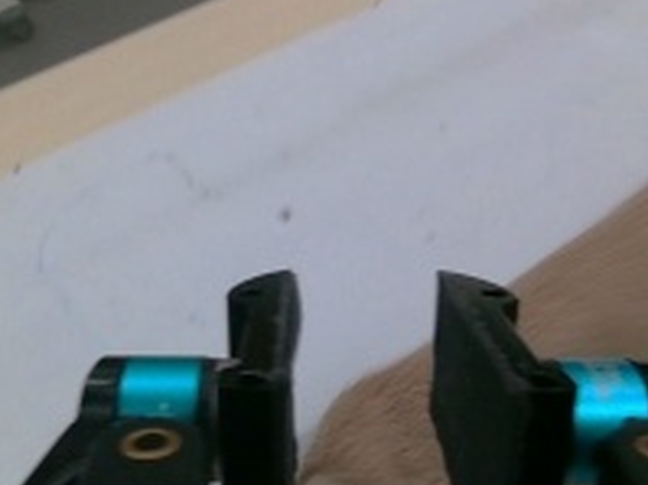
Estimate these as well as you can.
shallower of the surface at <190, 346> and the surface at <366, 11>: The surface at <190, 346>
depth of the surface at <73, 164>: 12.2 inches
depth order the surface at <76, 53> vs the surface at <561, 196> - farther: The surface at <76, 53>
